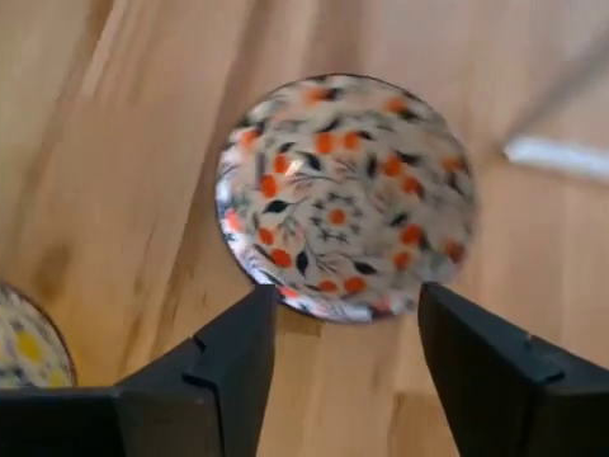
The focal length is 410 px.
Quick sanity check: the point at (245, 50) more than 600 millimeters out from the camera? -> No
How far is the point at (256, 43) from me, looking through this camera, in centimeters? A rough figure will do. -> About 27 centimeters
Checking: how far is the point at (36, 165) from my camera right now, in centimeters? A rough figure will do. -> About 24 centimeters
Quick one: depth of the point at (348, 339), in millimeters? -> About 223 millimeters
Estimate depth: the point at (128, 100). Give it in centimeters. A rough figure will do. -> About 26 centimeters
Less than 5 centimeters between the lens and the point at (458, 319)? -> No
